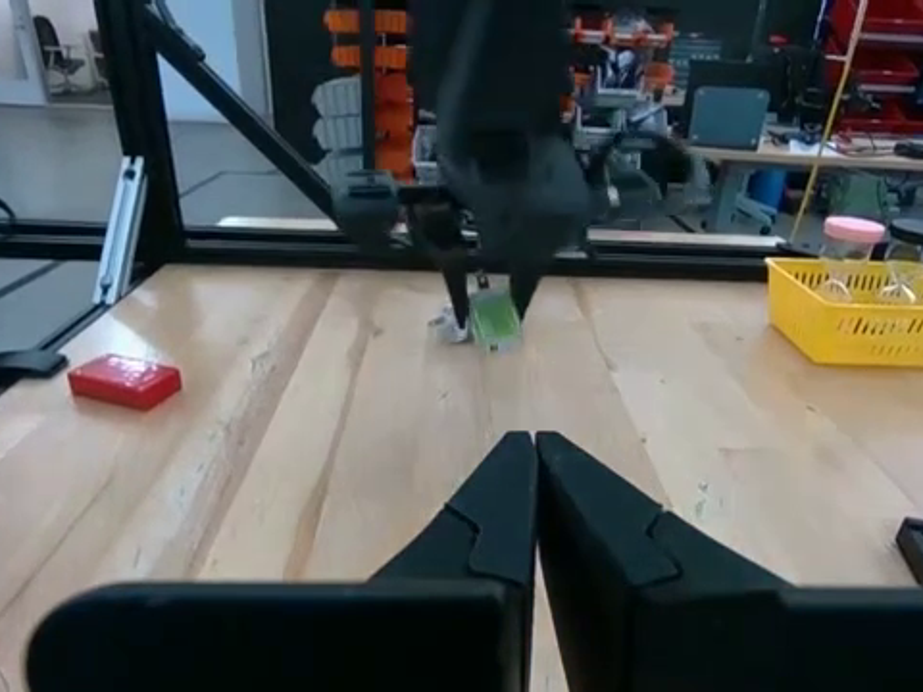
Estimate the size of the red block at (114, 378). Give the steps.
Actual span ≈ 7.2 cm
Edge pixels: (71, 369), (174, 392)
Span in the image = sqrt((174 - 71)^2 + (392 - 369)^2) = 106 px
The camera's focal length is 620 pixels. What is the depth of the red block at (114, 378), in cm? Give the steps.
Depth = focal length * actual span / span in the image = 620 * 7.2 / 106 = 42.1 cm
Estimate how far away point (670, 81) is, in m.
2.109
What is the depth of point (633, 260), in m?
0.669
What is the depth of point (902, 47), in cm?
361.2
